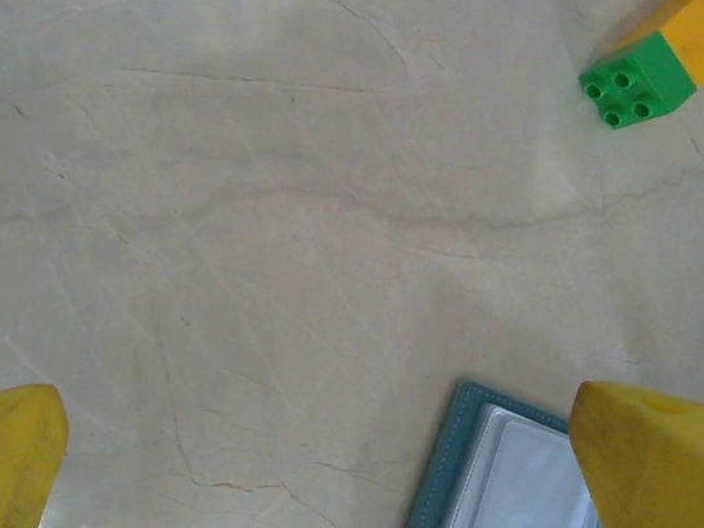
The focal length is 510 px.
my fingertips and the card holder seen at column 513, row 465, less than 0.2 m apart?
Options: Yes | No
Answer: Yes
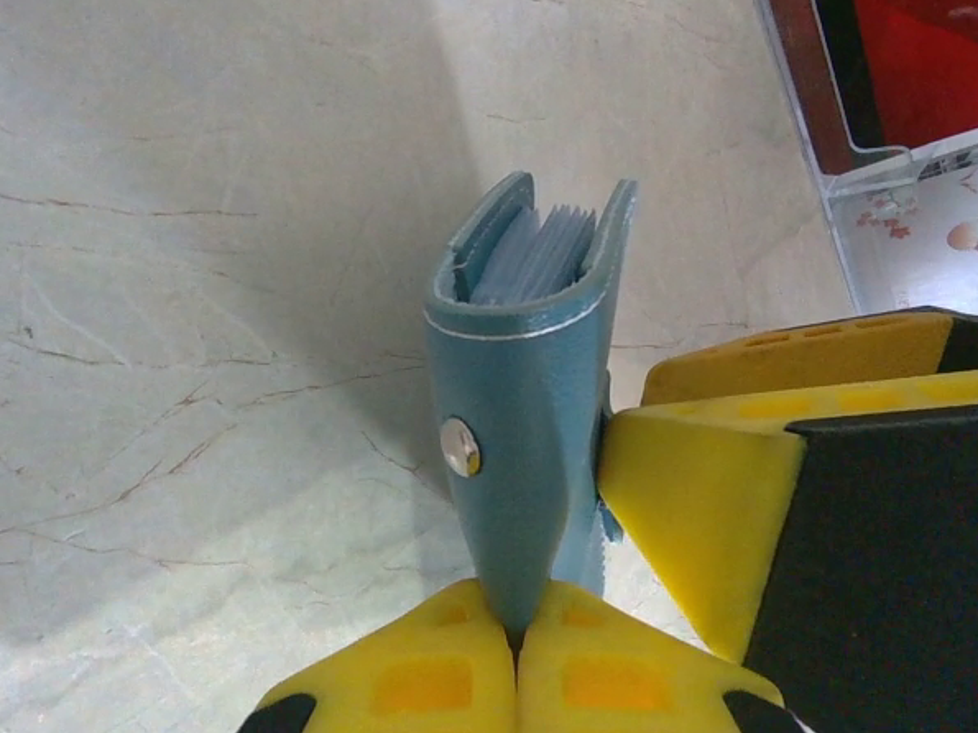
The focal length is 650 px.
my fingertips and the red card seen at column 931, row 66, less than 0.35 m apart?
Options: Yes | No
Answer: Yes
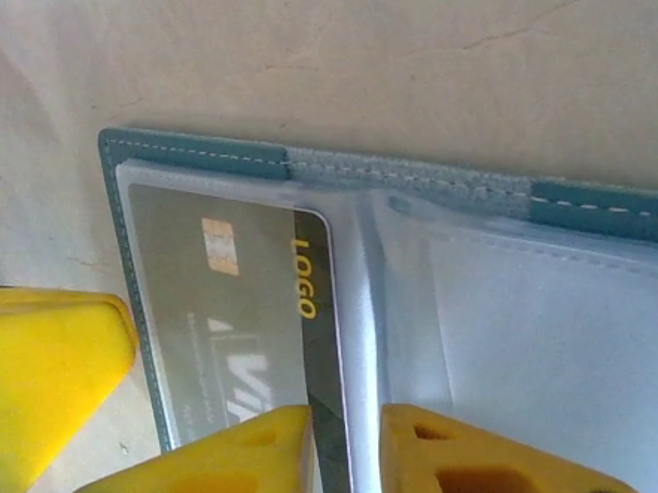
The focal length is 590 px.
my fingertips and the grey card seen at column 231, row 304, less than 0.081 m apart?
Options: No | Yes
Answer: Yes
